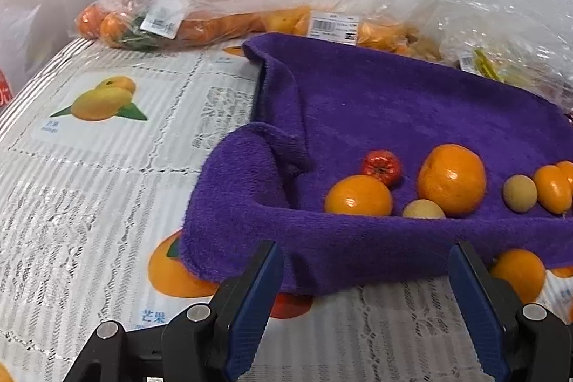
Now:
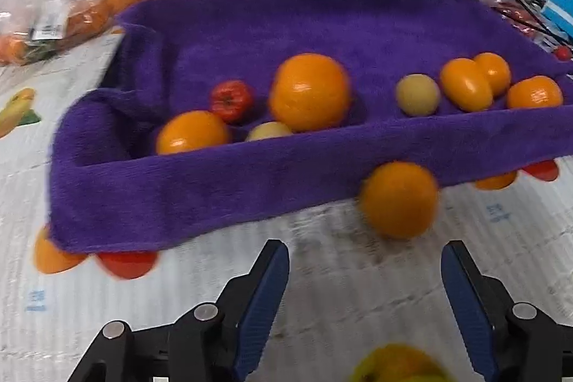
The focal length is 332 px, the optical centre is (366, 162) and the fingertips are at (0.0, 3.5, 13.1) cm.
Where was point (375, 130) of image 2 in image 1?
[511, 225]
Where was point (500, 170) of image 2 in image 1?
[569, 263]
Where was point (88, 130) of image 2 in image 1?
[257, 165]
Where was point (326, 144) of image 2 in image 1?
[482, 231]
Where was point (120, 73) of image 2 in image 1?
[260, 105]
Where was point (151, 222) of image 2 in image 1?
[324, 272]
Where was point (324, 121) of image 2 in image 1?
[468, 208]
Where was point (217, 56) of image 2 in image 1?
[343, 112]
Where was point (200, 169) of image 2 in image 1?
[386, 236]
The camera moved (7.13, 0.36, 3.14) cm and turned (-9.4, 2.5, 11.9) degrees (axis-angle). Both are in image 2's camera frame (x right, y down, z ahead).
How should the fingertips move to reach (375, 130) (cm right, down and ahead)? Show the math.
Match in image 1: (511, 225)
Lens distortion: too large to triangulate
Depth by eye ≈ 14.1 cm
Right of the camera = (x − centre x) × depth / focal length = (375 − 366) × 14.1 / 332 = 0.4 cm
Down from the camera = (y − centre y) × depth / focal length = (130 − 162) × 14.1 / 332 = -1.4 cm
From the fingertips = (right, down, depth) − fingertips = (0.4, -1.4, 14.1) − (0.0, 3.5, 13.1) = (0.4, -4.9, 1.0) cm
Between the fingers? no
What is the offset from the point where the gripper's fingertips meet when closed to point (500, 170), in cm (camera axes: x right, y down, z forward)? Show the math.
Match in image 1: (569, 263)
Lens distortion: too large to triangulate
Depth by eye ≈ 18.9 cm
Right of the camera ≈ 8.1 cm
Down from the camera ≈ 0.5 cm
From the fingertips = (right, down, depth) − fingertips = (8.1, 0.5, 18.9) − (0.0, 3.5, 13.1) = (8.1, -3.0, 5.8) cm
Between the fingers? no
